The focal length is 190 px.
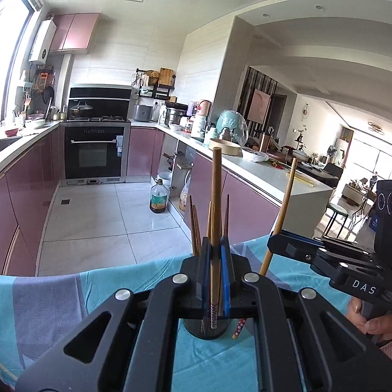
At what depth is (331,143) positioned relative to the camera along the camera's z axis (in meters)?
4.88

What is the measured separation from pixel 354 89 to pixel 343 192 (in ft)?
8.44

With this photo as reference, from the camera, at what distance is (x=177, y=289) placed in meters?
0.07

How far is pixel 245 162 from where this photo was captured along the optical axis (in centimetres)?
107.5

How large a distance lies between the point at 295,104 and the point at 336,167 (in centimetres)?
224.0

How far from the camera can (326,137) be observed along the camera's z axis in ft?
15.45

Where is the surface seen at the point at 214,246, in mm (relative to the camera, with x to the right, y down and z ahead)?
(12, 32, 114)

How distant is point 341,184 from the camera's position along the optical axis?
383.8 centimetres

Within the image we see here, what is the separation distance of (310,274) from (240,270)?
45.9 centimetres

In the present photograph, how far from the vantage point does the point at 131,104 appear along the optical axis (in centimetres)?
227.4

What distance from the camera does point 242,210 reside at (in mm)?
967

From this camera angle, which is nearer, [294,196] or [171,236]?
[294,196]

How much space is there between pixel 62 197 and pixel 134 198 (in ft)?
2.90

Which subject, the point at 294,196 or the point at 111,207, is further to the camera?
the point at 111,207

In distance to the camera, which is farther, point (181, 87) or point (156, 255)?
point (181, 87)

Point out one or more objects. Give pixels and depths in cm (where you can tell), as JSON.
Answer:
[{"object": "oil bottle", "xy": [158, 197], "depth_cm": 180.5}, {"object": "black round holder", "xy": [206, 330]}, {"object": "oven", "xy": [94, 150], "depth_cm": 192.4}, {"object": "brown wooden chopstick", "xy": [216, 192]}]

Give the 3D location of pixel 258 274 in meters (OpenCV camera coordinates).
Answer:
(0.028, 0.037, 0.077)

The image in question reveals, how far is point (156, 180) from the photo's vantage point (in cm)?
180.2
